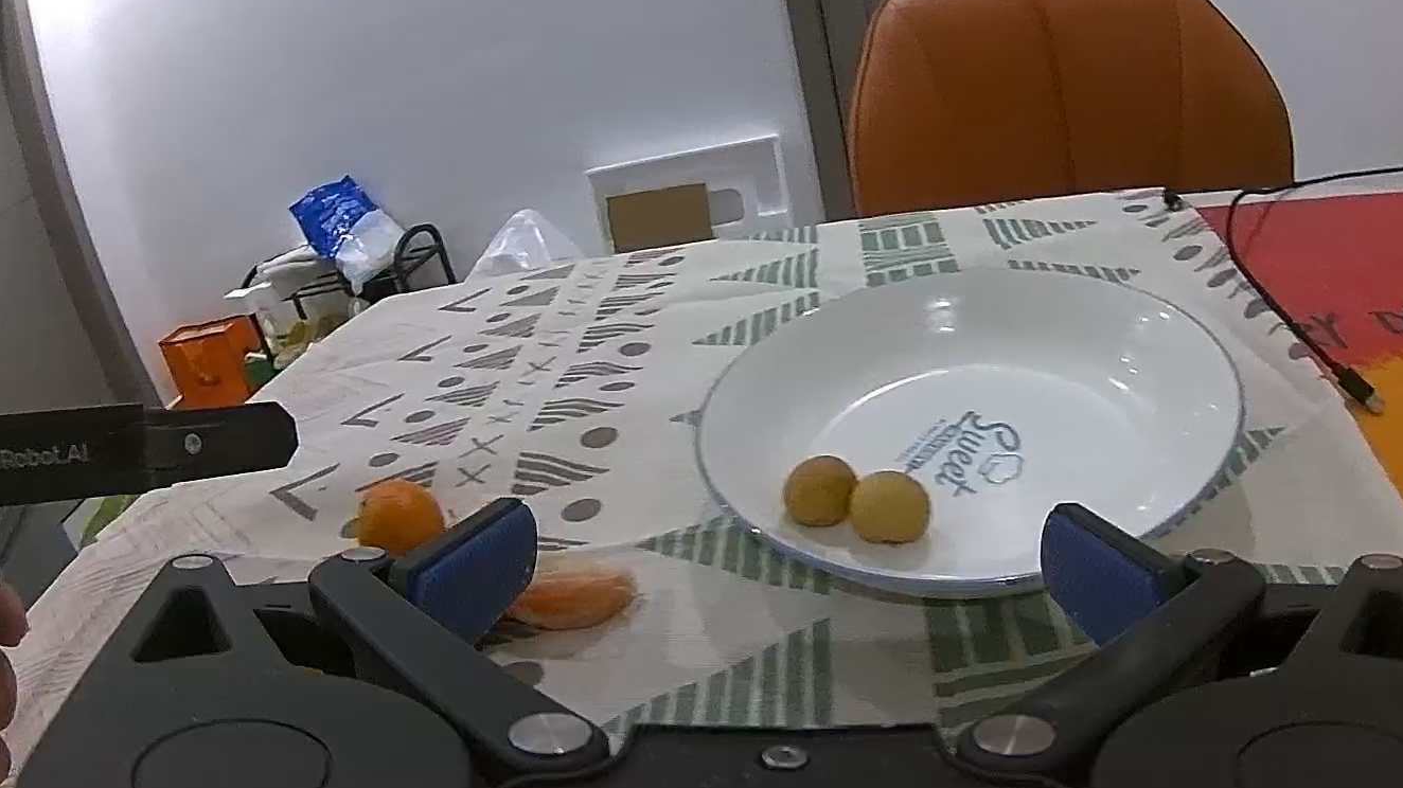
**How wide do my fingers need to spread to hold the small yellow fruit at [817, 489]?**
2.4 cm.

**camera to the small yellow fruit at [817, 489] distance pls**
27.6 cm.

